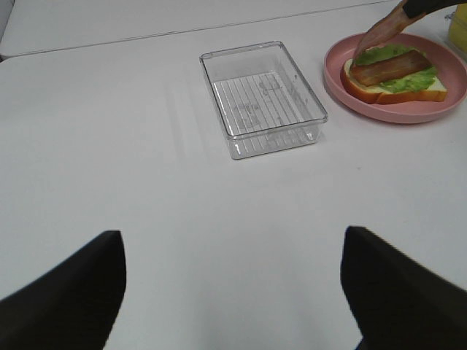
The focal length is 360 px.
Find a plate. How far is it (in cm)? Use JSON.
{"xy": [414, 112], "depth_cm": 52.0}
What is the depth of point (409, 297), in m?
0.081
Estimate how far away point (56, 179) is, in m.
0.462
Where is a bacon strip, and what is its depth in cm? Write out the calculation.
Pixel: (409, 62)
Edge pixels: (353, 77), (426, 59)
Size in the image = √((426 − 353)² + (77 − 59)²) = 75 px
Real size ≈ 12.0 cm
Depth = focal length × real size ÷ size in the image = 360 × 12.0 ÷ 75 = 57.6 cm
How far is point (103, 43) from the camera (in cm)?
67.4
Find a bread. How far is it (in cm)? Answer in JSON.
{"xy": [373, 94], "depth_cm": 52.5}
